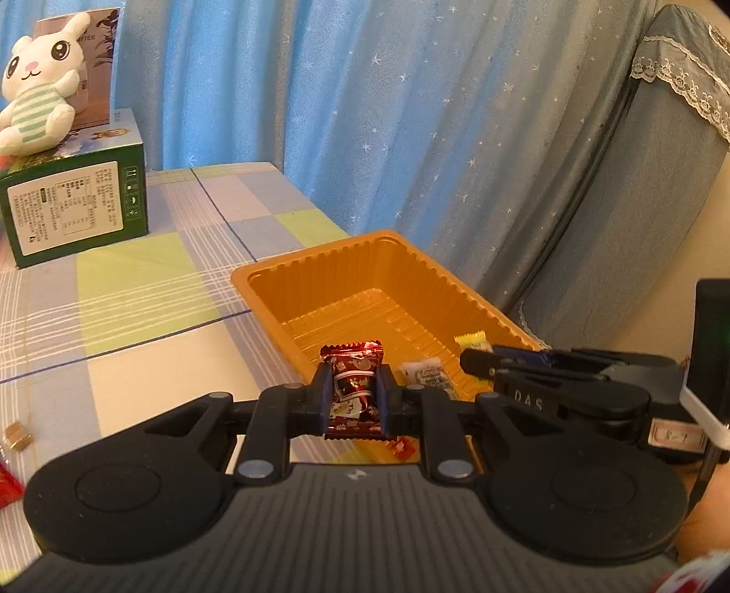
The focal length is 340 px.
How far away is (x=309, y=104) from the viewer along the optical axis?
67.4 centimetres

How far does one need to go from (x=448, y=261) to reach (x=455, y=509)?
1.143 meters

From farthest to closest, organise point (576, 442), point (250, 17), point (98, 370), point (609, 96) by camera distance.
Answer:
point (609, 96), point (250, 17), point (98, 370), point (576, 442)

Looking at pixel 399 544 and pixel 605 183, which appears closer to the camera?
pixel 399 544

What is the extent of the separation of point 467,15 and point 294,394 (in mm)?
904

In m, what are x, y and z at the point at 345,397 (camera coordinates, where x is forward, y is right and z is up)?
(0.141, -0.004, -0.046)

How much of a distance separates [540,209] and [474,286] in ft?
1.264

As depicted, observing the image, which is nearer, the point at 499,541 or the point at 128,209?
the point at 499,541

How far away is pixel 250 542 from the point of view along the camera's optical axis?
0.040 meters

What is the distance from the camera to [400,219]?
101.5 cm

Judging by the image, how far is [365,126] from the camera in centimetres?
72.9

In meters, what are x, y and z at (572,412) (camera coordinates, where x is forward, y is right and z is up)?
(0.122, 0.095, -0.055)

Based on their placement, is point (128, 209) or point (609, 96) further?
point (609, 96)

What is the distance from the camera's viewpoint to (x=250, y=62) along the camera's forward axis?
0.557 meters

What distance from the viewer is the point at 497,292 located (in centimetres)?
130.8

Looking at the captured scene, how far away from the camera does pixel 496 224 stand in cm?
100.1

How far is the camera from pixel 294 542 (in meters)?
0.041

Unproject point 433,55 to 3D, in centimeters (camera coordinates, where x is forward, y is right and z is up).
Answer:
(65.8, 18.3, 55.0)

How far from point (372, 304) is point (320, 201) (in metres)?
0.546

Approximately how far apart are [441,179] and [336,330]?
0.737 meters

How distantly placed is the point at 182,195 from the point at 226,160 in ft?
0.834

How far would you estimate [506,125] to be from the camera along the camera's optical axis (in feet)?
2.757

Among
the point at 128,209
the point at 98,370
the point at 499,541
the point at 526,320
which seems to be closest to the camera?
the point at 499,541
